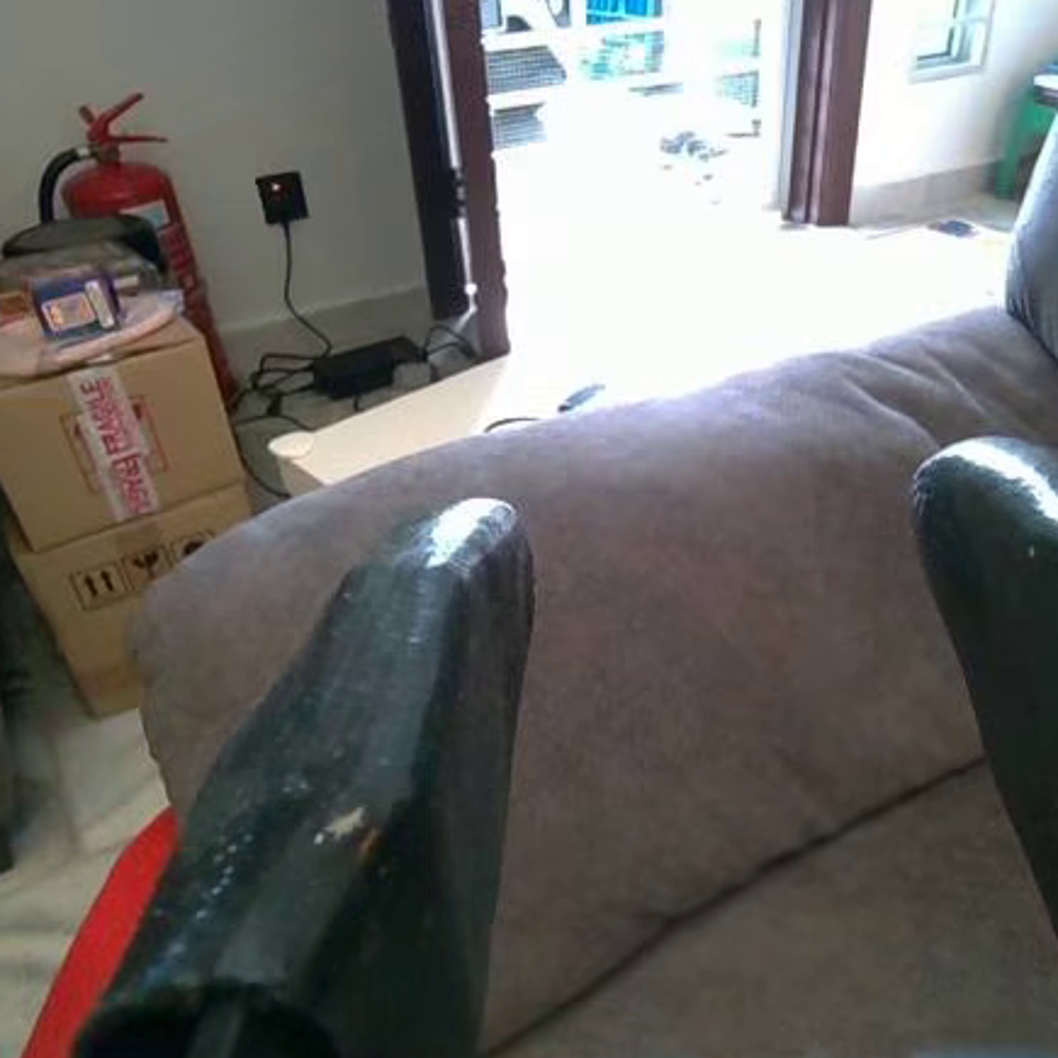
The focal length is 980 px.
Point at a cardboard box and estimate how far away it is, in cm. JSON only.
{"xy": [96, 446], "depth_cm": 100.1}
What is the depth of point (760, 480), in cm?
50.7
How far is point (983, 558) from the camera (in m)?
0.09
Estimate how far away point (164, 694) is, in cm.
42.0
